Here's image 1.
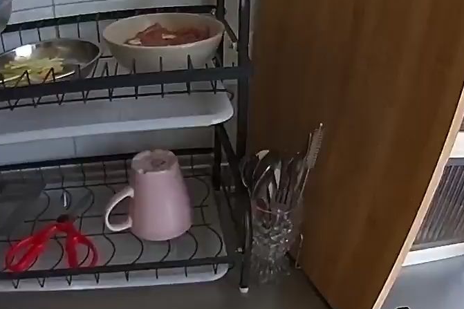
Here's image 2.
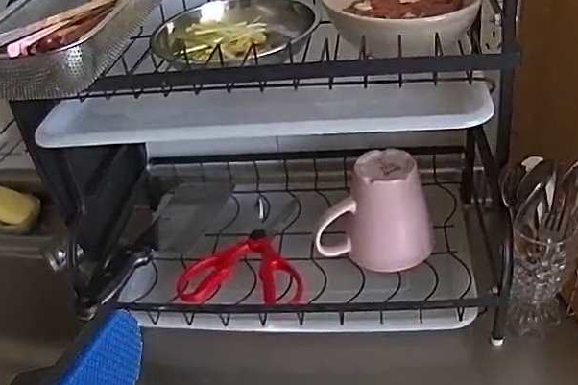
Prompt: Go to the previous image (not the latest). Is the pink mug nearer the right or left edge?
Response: Left.

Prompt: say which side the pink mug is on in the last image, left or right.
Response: Right.

